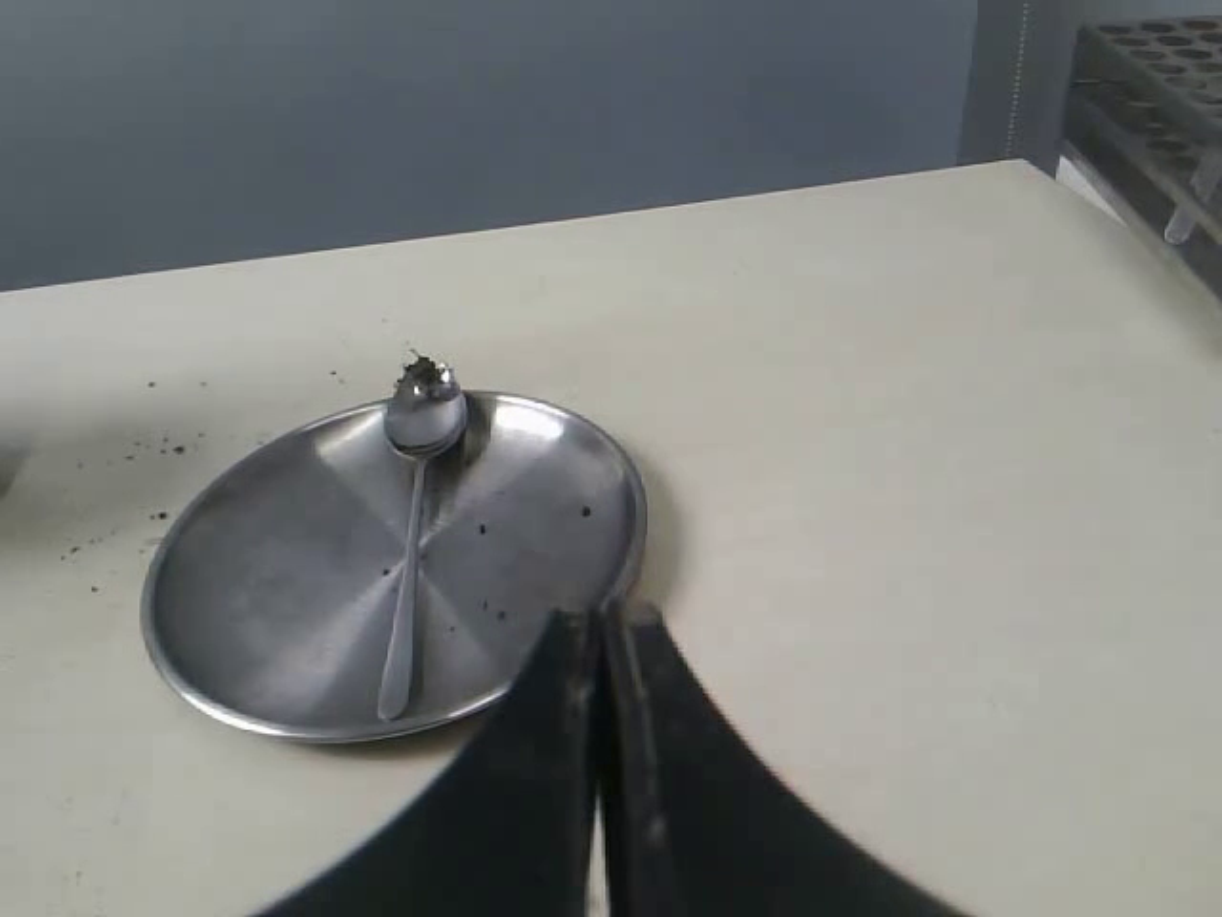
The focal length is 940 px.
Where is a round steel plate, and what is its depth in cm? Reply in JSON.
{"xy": [273, 577], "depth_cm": 39.9}
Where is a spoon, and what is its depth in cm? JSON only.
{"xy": [426, 411], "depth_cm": 44.3}
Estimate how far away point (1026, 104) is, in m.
0.878
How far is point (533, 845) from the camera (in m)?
0.067
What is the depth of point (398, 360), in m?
0.555
